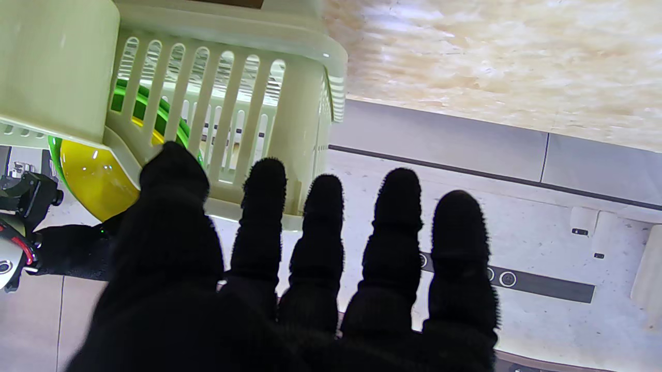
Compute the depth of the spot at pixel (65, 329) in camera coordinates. 0.643 metres, roughly.
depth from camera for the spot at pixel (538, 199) It's about 0.526 metres away.
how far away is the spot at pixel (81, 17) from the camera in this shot 0.182 metres.
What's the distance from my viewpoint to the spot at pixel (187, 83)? Around 0.219 metres.
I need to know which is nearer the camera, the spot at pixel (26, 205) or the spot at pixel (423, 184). That's the spot at pixel (26, 205).
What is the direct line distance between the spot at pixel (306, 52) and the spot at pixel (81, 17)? About 0.150 metres.
